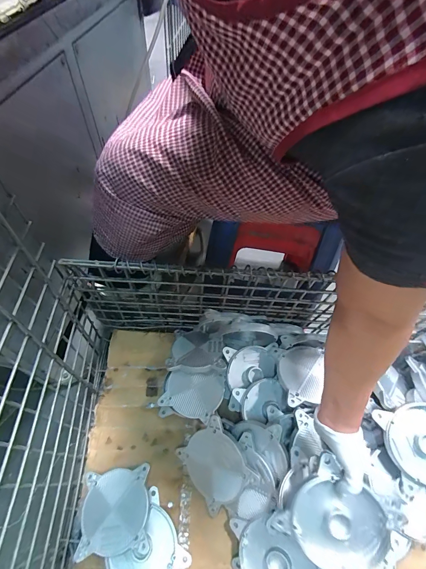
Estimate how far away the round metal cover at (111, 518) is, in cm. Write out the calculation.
Edge pixels: (147, 463), (74, 561)
Actual size ≈ 25.1 cm
Apparent size = √((147 − 74)² + (561 − 463)²) = 122 px
Focal length ≈ 280 px
Distance = focal length × actual size ÷ apparent size = 280 × 25.1 ÷ 122 = 57.6 cm
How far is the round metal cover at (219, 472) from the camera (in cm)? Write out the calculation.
Edge pixels: (196, 431), (236, 500)
Actual size ≈ 16.9 cm
Apparent size = √((236 − 196)² + (500 − 431)²) = 80 px
Distance = focal length × actual size ÷ apparent size = 280 × 16.9 ÷ 80 = 59.1 cm
